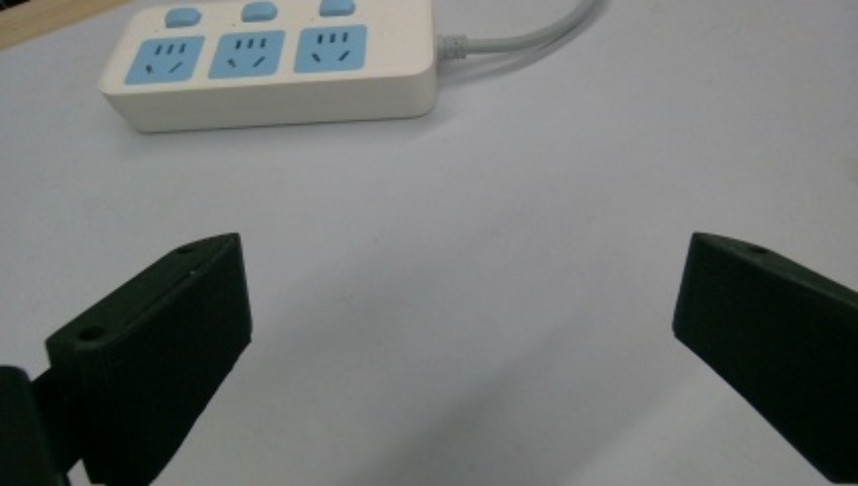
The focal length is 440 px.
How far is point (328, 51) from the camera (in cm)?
21.2
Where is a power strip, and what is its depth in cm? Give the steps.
Pixel: (225, 65)
Endpoints: (103, 72), (434, 52)
Apparent span = sqrt((434 - 103)^2 + (72 - 52)^2) = 332 px
Real span: about 16.5 cm
Depth = focal length * real span / apparent span = 440 * 16.5 / 332 = 21.9 cm
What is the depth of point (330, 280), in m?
0.185
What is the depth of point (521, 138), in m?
0.215
